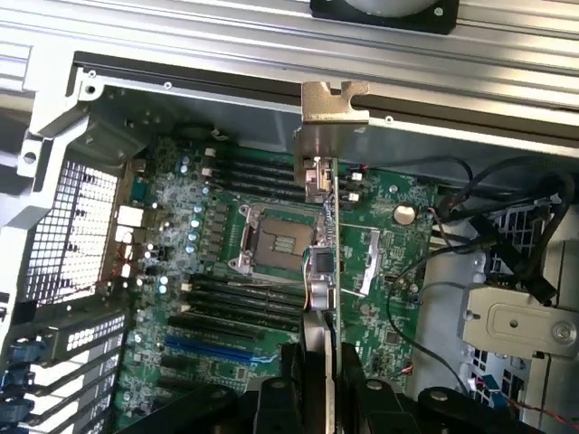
**Question:** Which is at a greater distance from the camera, the surface at (x=179, y=102) or the surface at (x=429, y=306)?
**Answer:** surface at (x=429, y=306)

**Question:** Which is at a greater distance from the camera, the surface at (x=559, y=163) or the surface at (x=530, y=267)?
**Answer:** surface at (x=530, y=267)

**Question:** Which is at a greater distance from the camera, the surface at (x=356, y=145) or the surface at (x=183, y=260)?
**Answer:** surface at (x=183, y=260)

**Question:** how far the surface at (x=179, y=102) from the surface at (x=429, y=306)
I need it in cm.
**Answer:** 29.9

**Question:** Determine whether the surface at (x=471, y=173) is located at a distance greater than 60 cm from the camera.
**Answer:** no

**Question:** In the actual world, the surface at (x=183, y=260) is how far from the surface at (x=471, y=173)? I need it in cm.
**Answer:** 27.8

